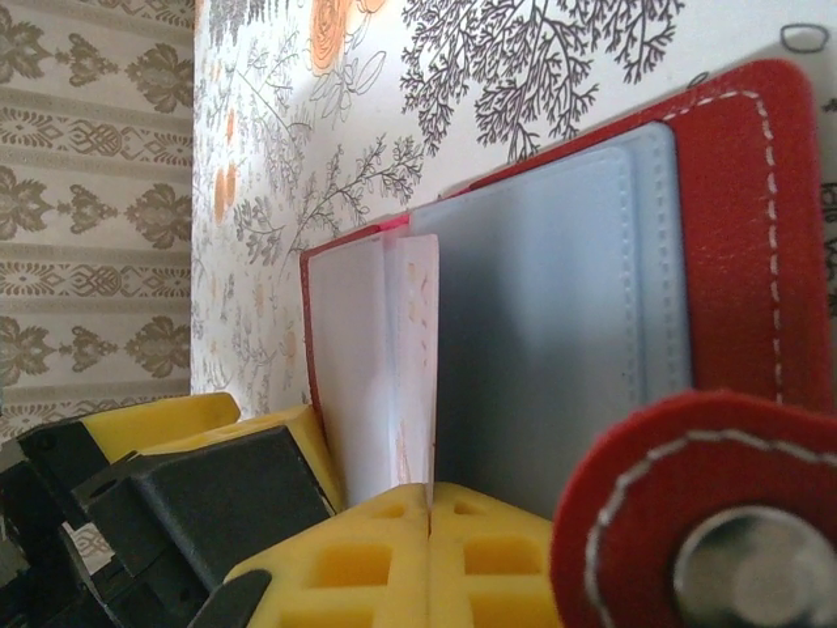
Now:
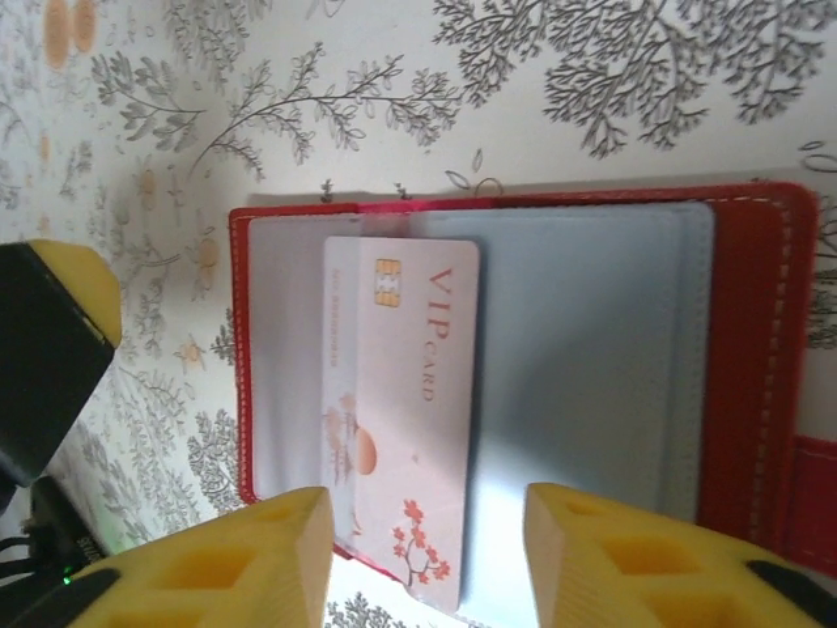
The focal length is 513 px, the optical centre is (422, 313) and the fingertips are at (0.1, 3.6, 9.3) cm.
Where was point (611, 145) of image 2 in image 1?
[529, 151]
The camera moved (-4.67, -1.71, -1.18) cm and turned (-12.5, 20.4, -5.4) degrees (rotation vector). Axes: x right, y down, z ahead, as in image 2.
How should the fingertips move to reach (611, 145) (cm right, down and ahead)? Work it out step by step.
Match in image 1: (529, 151)
Lens distortion: small
Corrected for the turn = (529, 151) rotated by (12.5, -20.4, 5.4) degrees = (367, 23)
Disparity in x = 367 − 611 = -244 px
Pixels from centre = 367 − 422 = -55 px
Depth = (focal length × move right − pixels from centre × move ahead) / disparity = (513 × (-4.67) − (-55) × (-1.18)) / (-244) = (-2395.71 − 64.9) / (-244) = -2460.61 / (-244) = 10.1 cm
Right of the camera = (x − centre x) × depth / focal length = (611 − 422) × 10.1 / 513 = 3.7 cm
Down from the camera = (y − centre y) × depth / focal length = (145 − 313) × 10.1 / 513 = -3.3 cm
Offset = (right, down, depth) − fingertips = (3.7, -3.3, 10.1) − (0.1, 3.6, 9.3) = (3.6, -6.9, 0.8) cm
Between the fingers? no
